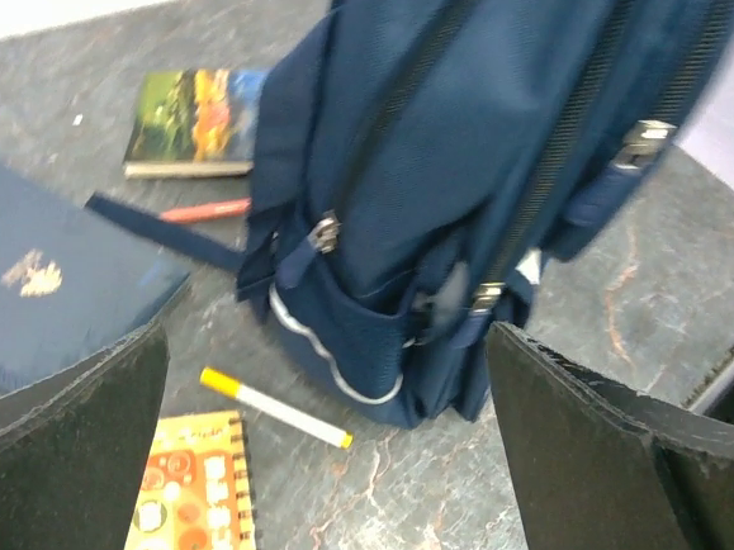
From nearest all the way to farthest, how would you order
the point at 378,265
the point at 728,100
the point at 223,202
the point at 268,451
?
the point at 378,265
the point at 268,451
the point at 223,202
the point at 728,100

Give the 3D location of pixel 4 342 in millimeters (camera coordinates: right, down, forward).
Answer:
(-258, 48, 373)

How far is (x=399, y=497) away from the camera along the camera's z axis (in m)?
0.403

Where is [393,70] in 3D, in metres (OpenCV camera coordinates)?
(0.010, -0.082, 0.218)

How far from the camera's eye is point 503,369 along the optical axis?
0.136 metres

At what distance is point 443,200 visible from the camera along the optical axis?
240mm

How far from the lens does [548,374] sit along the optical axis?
0.357 ft

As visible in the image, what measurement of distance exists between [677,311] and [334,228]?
449 millimetres

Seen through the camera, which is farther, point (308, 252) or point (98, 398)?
point (308, 252)

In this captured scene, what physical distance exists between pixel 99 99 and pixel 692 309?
0.644 m

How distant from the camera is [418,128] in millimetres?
225

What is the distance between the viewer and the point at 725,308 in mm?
590

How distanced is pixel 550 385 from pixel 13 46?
66.2 cm

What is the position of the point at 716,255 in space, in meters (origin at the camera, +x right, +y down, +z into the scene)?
(0.391, -0.022, 0.634)

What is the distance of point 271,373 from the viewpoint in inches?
16.93

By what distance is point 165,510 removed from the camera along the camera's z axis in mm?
352

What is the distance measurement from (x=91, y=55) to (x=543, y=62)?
541 millimetres

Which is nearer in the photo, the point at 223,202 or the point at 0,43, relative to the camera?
the point at 223,202

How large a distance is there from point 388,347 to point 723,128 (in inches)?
25.71

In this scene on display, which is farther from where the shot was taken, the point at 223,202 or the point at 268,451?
the point at 223,202

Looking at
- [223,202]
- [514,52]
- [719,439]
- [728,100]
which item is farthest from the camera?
[728,100]

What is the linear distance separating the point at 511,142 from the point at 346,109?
0.072 m

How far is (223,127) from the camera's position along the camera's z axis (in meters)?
0.526
